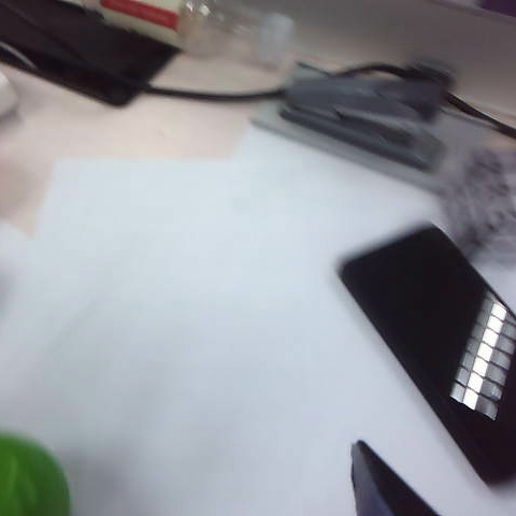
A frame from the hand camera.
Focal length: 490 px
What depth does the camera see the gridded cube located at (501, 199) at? around 307 millimetres
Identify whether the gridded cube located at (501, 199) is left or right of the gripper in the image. right
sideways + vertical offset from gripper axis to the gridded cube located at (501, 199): 190 millimetres to the right, 48 millimetres down
